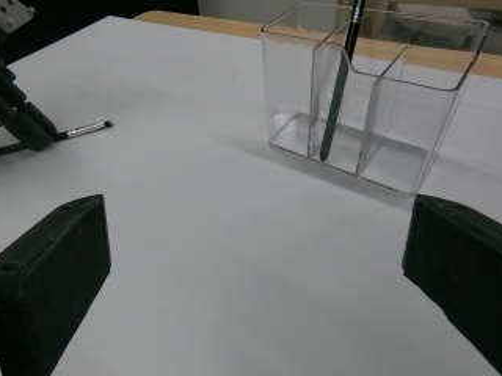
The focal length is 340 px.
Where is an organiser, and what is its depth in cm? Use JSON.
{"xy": [410, 66], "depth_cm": 24.3}
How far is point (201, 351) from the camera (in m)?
0.187
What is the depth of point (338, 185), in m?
0.260
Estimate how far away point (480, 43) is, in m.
0.198
